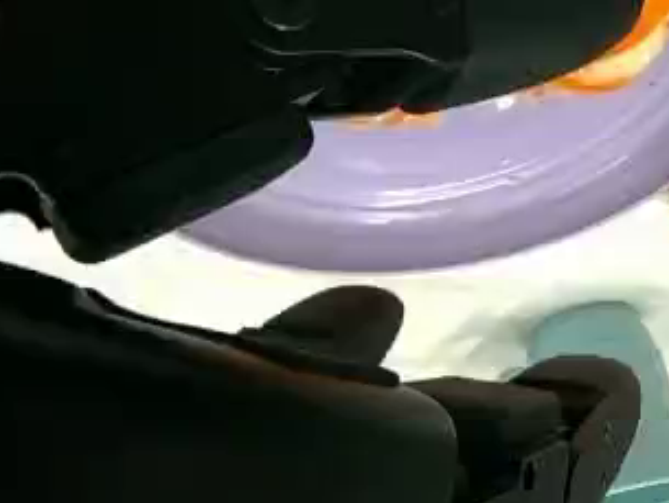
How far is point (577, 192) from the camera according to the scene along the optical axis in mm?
298

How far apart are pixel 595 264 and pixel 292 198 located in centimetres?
17.0

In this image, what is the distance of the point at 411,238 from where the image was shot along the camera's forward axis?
0.31m

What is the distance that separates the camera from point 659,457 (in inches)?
15.41

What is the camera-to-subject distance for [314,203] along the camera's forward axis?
29.1cm

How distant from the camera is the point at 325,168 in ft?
0.93

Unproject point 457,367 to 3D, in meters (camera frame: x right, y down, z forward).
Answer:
(0.069, 0.065, 0.477)

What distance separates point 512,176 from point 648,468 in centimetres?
17.8

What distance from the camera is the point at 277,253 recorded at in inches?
11.38

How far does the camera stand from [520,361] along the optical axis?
48.5 centimetres

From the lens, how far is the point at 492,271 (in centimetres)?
38.1

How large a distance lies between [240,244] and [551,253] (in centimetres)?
15.5

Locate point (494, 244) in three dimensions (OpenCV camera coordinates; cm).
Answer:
(5.8, -0.2, 31.0)

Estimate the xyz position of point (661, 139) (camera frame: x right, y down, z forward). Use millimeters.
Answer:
(110, -38, 277)

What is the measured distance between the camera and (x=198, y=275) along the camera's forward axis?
354mm

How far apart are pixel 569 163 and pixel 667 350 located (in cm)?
26.4

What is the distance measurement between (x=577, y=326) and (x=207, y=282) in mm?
188
